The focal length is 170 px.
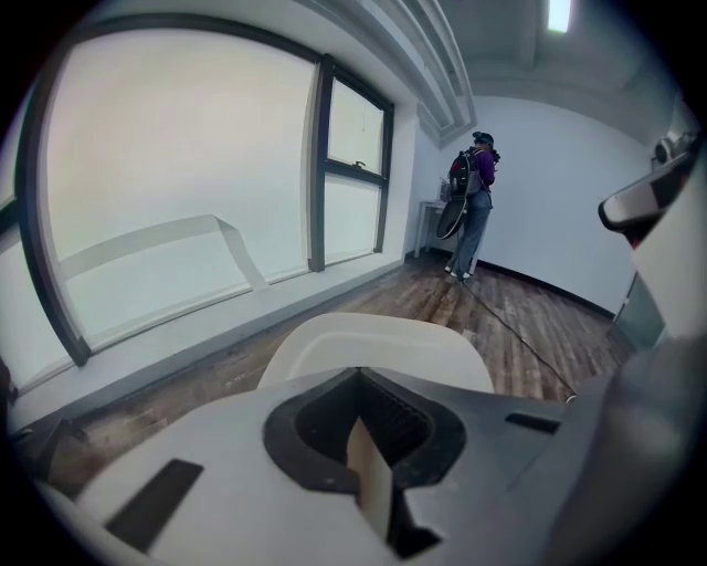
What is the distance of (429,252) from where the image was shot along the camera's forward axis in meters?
2.584

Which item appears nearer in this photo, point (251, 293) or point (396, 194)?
point (251, 293)

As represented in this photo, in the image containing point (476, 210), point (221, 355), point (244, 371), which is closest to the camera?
point (244, 371)

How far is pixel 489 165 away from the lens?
105.2 cm

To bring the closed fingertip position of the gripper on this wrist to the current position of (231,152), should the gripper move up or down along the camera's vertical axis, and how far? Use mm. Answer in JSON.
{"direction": "up", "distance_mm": 763}

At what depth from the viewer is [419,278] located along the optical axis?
156.2 cm

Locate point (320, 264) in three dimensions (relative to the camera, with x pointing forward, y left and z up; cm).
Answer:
(130.0, 26.9, 15.0)

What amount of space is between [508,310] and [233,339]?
1.882 m

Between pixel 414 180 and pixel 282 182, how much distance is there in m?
1.334

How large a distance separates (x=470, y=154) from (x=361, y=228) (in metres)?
1.282

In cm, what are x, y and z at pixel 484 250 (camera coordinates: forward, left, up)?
(200.1, -185.2, 47.5)

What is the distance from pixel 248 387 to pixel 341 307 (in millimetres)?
663

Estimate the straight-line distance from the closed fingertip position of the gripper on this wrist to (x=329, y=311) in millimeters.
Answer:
899

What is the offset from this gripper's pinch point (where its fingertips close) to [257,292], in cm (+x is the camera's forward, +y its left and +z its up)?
(84.9, 61.7, -0.2)

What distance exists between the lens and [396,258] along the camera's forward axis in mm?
1824

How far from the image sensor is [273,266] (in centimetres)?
108.6

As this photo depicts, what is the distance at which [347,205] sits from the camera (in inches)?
55.52

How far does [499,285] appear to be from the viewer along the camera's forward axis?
1.527 m

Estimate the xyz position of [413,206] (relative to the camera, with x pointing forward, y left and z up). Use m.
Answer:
(1.703, -0.659, 0.868)

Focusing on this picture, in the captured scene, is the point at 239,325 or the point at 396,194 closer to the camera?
the point at 239,325

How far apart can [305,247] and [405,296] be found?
0.853 m

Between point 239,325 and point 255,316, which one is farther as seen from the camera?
point 255,316

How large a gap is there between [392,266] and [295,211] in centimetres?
109.2

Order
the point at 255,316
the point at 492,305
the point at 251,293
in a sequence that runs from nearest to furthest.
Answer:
the point at 255,316
the point at 251,293
the point at 492,305

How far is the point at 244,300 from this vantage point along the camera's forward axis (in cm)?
86.6

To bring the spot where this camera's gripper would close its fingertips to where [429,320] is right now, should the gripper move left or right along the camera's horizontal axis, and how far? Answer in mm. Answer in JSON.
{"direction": "right", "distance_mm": 446}

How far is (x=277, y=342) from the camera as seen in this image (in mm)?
723
